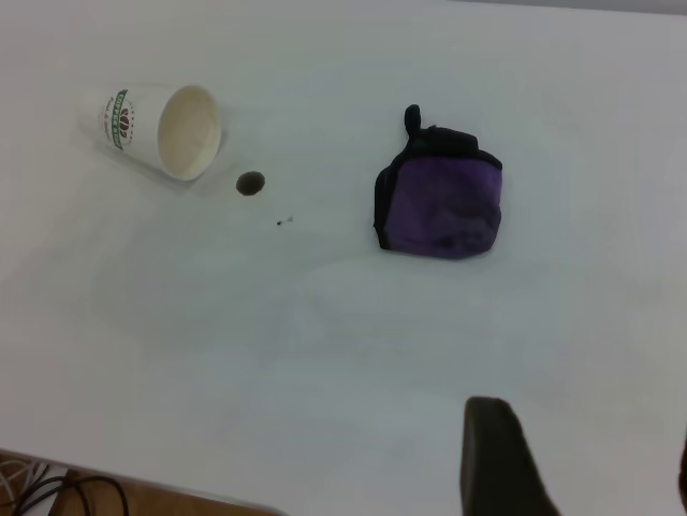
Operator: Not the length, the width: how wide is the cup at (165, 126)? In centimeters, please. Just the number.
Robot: 7.6
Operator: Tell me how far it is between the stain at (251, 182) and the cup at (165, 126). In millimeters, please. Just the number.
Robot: 94
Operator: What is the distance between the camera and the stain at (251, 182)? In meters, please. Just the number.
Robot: 0.634
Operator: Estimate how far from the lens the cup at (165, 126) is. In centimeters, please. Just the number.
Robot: 61.3
